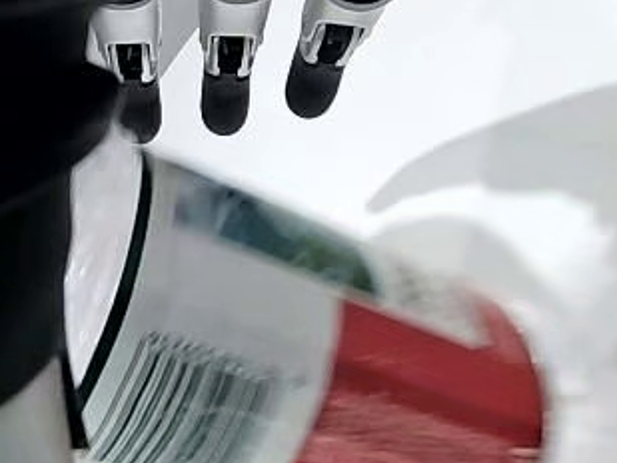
1. Pixel (0,396) — depth?
6.6 cm.
2. Give me the depth of pixel (362,4).
11.8 cm.
3. What depth does the camera see pixel (366,8) at?
11.9 cm.
4. From where the camera sits, does pixel (104,106) lie nearer than pixel (284,394)? Reply YES or NO.
YES.
5. Length of the straight line joining pixel (362,4) and pixel (0,396)?
9.4 cm.
6. What is the distance between pixel (4,218) and pixel (104,106), measured point to point?
1.5 cm.
7. Can you tell how far pixel (36,194) is from the camera?
5.6 cm.
8. Looking at this photo, what's the depth of pixel (4,218)?
5.5 cm.
